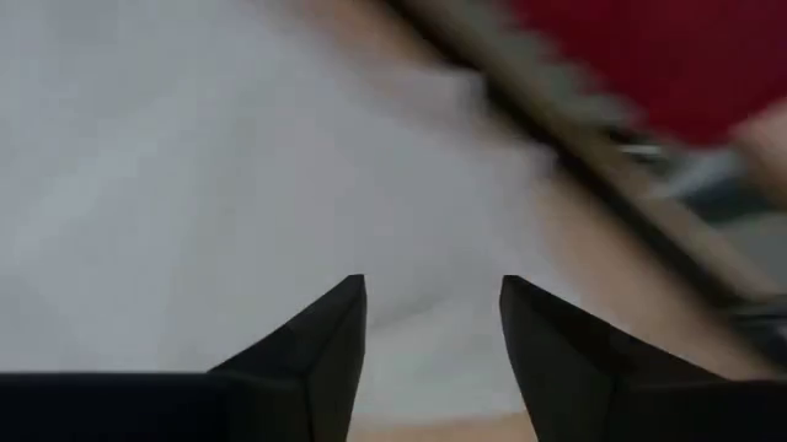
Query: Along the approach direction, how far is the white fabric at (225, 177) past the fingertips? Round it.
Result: About 0.17 metres.
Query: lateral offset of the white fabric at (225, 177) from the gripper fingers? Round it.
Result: Left: 0.13 metres.
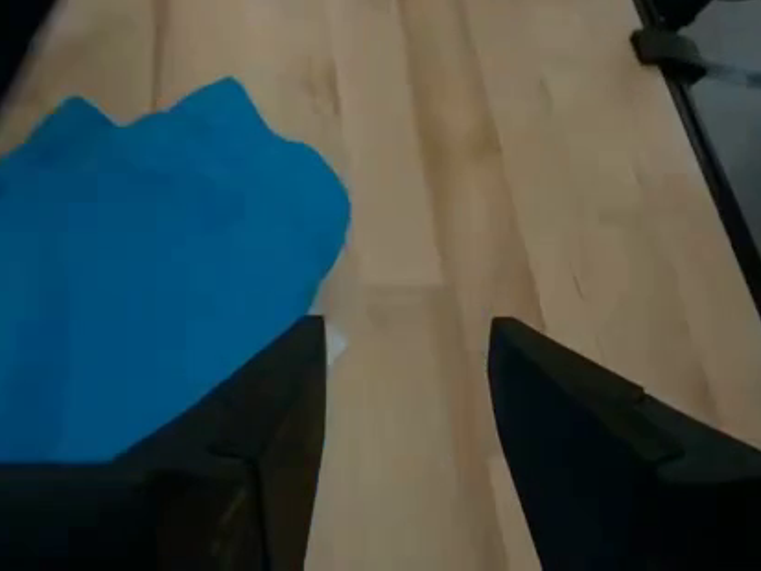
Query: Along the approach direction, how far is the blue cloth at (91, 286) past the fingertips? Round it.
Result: About 0.12 metres.
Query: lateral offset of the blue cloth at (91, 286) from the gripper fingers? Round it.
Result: Left: 0.12 metres.
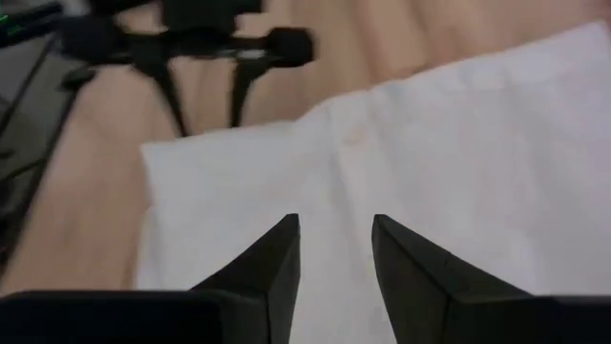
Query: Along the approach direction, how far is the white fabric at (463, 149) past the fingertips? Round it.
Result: About 0.16 metres.
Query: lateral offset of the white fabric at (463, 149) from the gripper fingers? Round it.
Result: Right: 0.13 metres.
